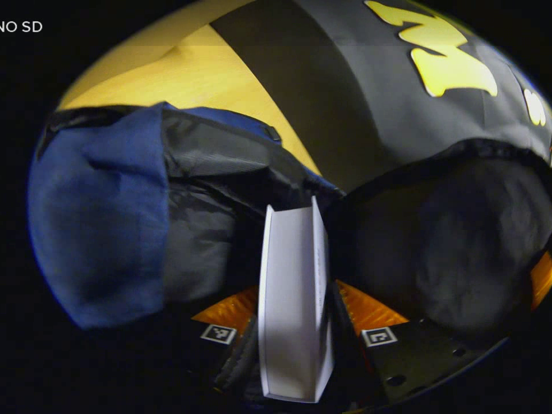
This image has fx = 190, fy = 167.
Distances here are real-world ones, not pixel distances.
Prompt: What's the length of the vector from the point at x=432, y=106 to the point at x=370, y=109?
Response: 149 millimeters.

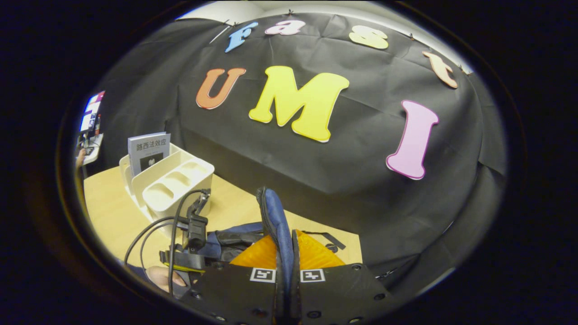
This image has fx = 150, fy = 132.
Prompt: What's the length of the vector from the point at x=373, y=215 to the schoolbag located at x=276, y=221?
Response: 527 millimeters.

